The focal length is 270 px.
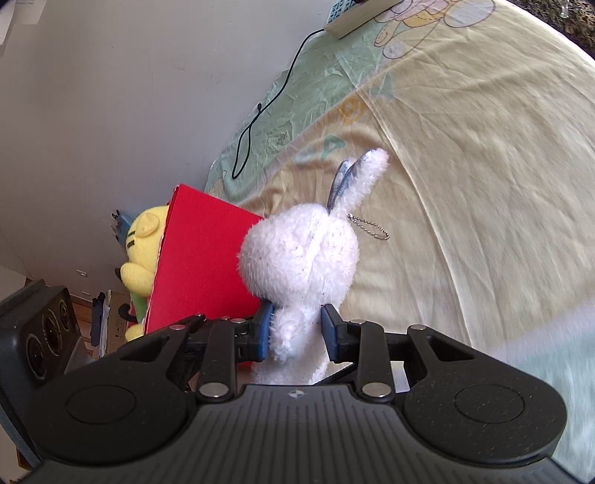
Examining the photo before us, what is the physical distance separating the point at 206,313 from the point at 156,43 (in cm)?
61.2

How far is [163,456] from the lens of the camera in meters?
0.034

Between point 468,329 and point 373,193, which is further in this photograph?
point 373,193

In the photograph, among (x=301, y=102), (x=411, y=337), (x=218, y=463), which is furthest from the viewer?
(x=301, y=102)

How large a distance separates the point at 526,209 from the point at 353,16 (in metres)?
0.395

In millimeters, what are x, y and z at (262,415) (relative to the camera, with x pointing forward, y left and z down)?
(49, 7, 37)

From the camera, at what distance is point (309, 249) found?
0.128 metres

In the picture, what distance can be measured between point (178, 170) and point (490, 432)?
941 mm

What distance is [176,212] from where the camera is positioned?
288mm

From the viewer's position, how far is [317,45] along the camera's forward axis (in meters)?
0.453

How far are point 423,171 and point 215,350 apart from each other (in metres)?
0.186

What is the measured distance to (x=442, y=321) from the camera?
145 mm

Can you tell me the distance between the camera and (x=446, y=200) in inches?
6.57

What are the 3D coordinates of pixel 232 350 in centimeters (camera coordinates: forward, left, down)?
(7.3, 1.9, 3.2)

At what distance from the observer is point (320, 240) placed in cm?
13.0

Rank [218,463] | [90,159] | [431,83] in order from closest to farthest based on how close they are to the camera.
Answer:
1. [218,463]
2. [431,83]
3. [90,159]

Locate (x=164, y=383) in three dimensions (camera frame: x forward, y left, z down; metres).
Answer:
(0.054, 0.032, 0.035)

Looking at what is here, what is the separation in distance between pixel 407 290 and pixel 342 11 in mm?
440

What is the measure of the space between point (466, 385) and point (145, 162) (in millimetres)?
955

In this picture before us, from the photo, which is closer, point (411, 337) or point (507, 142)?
point (411, 337)

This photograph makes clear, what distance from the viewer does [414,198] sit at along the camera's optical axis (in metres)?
0.191

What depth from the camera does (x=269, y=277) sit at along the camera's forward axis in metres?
0.126

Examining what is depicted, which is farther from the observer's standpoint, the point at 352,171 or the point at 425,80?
the point at 425,80
